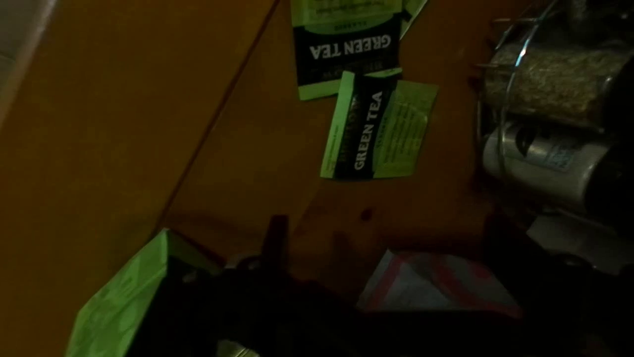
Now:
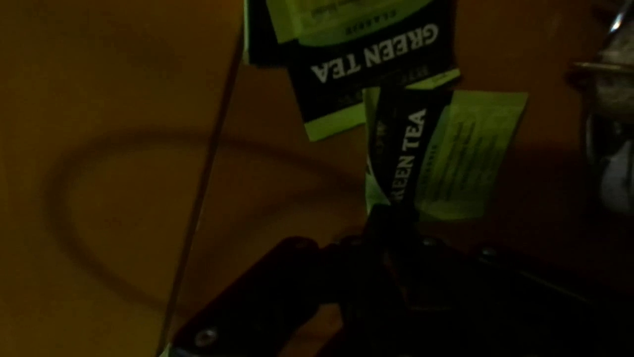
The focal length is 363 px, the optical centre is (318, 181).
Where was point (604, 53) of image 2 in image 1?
[490, 62]
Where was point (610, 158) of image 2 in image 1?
[488, 136]
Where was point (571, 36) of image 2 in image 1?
[472, 52]
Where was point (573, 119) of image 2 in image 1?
[470, 110]
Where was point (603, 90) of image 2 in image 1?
[488, 84]
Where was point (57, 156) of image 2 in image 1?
[124, 44]
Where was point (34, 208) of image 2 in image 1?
[91, 83]
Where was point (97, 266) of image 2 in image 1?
[123, 147]
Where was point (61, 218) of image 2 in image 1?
[109, 97]
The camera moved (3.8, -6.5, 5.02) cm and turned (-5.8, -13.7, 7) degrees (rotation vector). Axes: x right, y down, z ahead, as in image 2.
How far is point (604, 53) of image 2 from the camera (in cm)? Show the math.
In image 1: (490, 62)
Lens distortion: small
Corrected for the turn = (490, 62) rotated by (5.8, 13.7, -7) degrees = (601, -35)
Parallax in y = -35 − 53 = -88 px
Pixels from centre = -35 − 181 = -216 px
Depth = (focal length × move down − pixels from centre × move ahead) ÷ parallax = (363 × (-6.5) − (-216) × 5.02) ÷ (-88) = (-2359.5 − (-1084.32)) ÷ (-88) = -1275.18 ÷ (-88) = 14.5 cm
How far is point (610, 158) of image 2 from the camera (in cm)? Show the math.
In image 1: (488, 136)
Lens distortion: small
Corrected for the turn = (488, 136) rotated by (5.8, 13.7, -7) degrees = (604, 57)
Parallax in y = 57 − 158 = -101 px
Pixels from centre = 57 − 181 = -124 px
Depth = (focal length × move down − pixels from centre × move ahead) ÷ parallax = (363 × (-6.5) − (-124) × 5.02) ÷ (-101) = (-2359.5 − (-622.48)) ÷ (-101) = -1737.02 ÷ (-101) = 17.2 cm
